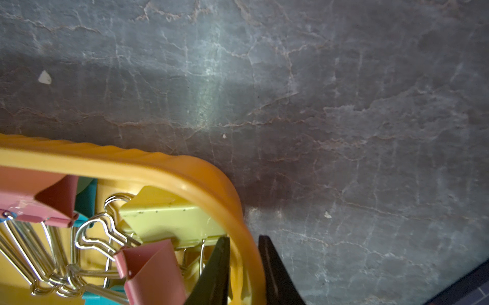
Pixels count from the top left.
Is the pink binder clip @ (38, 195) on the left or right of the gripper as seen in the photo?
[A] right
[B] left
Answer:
[B] left
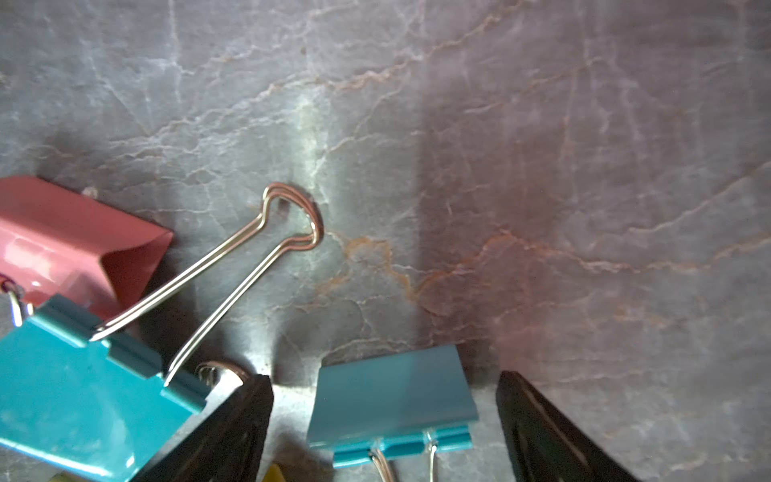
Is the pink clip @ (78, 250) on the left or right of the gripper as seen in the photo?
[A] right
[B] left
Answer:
[B] left
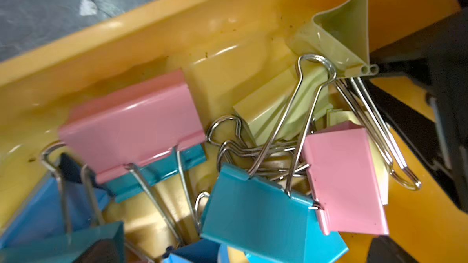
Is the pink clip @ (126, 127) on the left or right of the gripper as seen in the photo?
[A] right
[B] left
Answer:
[B] left
